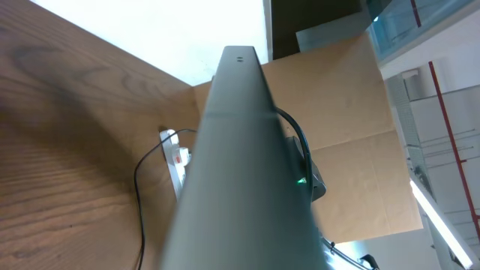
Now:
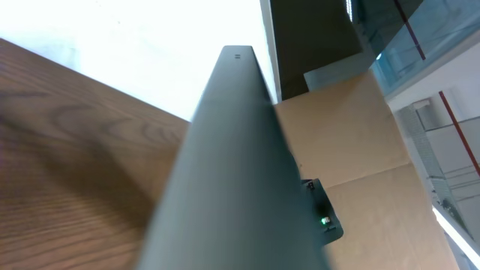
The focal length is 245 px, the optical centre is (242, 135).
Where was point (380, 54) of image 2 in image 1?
[377, 16]
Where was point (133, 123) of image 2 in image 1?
[112, 73]
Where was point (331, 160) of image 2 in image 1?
[317, 123]
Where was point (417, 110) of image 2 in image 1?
[405, 80]
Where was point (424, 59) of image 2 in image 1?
[419, 26]
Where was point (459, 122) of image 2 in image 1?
[443, 94]
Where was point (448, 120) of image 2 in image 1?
[433, 91]
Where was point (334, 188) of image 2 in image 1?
[318, 151]
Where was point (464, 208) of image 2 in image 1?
[433, 174]
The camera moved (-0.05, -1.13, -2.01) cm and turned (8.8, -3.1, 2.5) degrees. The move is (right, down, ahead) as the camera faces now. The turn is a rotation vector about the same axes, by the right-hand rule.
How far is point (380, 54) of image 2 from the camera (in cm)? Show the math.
Same point in image 1: (377, 16)
Lens distortion: small
Corrected for the turn = (377, 16) rotated by (-8.8, 3.1, -2.5) degrees = (381, 51)
Shift in y = 51 - 54 = -3 px, too small to triangulate
Estimated depth ~ 350.0 cm
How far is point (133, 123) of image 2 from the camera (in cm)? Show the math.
Same point in image 1: (112, 73)
Lens distortion: small
Corrected for the turn = (112, 73) rotated by (-8.8, 3.1, -2.5) degrees = (130, 118)
Shift in y = 118 - 123 = -5 px, too small to triangulate
Estimated depth ~ 59.1 cm
